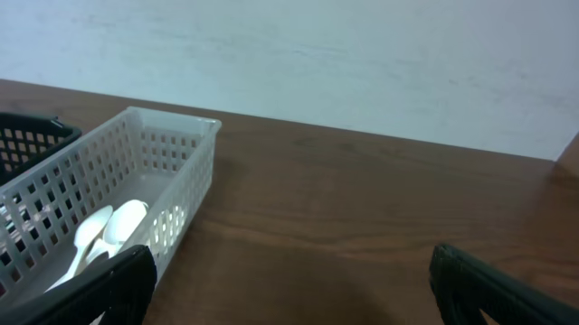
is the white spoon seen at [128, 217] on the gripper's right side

No

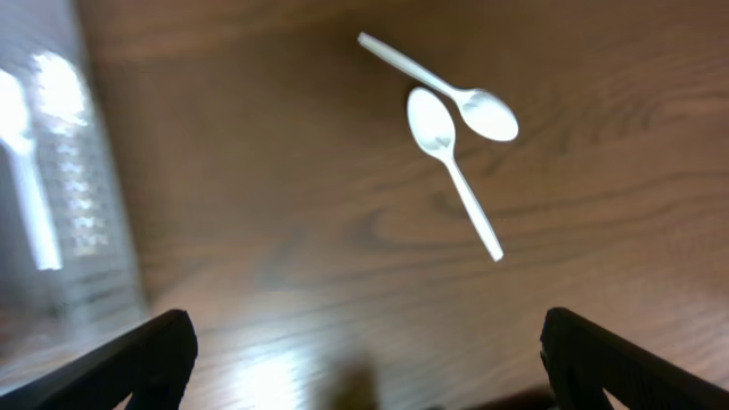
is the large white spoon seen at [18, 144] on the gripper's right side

No

